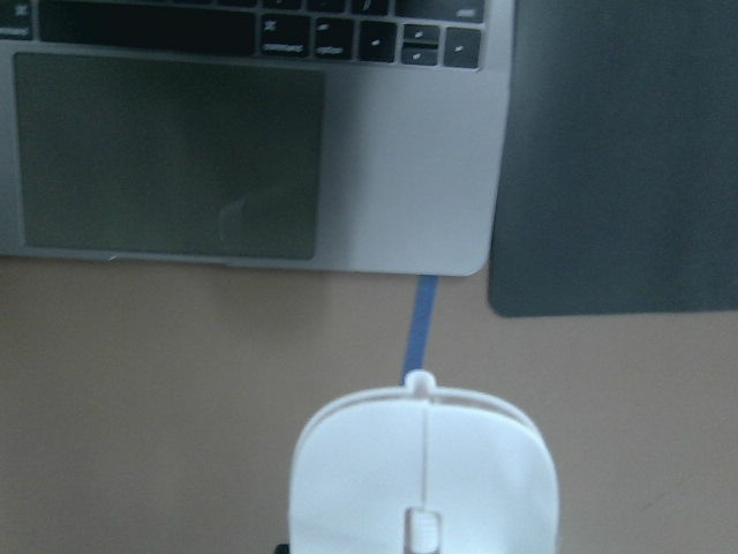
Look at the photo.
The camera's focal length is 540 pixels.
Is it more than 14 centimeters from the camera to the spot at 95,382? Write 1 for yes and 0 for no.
1
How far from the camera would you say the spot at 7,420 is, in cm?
27.0
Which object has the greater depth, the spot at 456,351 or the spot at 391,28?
spot at 456,351
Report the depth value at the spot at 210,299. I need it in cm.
25.9
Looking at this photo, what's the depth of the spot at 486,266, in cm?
26.4
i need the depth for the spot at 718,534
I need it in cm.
30.1
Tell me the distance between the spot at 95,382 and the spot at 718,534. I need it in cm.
35.0
